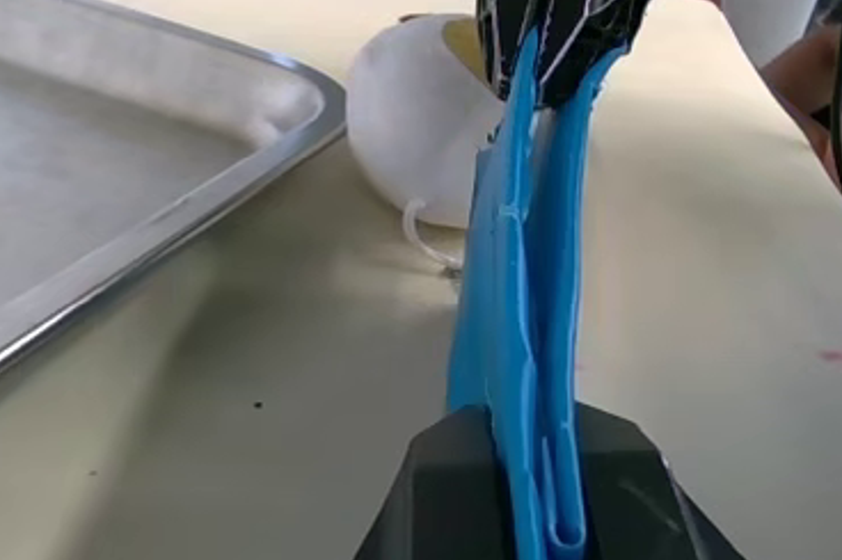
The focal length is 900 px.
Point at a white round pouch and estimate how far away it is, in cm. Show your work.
Pixel: (415, 106)
Opposite edges: (424, 14), (424, 252)
Apparent size = 252 - 14 = 238 px
True size ≈ 7.0 cm
Depth = focal length × true size / apparent size = 900 × 7.0 / 238 = 26.5 cm
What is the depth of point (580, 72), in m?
0.178
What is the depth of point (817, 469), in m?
0.213
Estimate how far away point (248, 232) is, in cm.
25.6
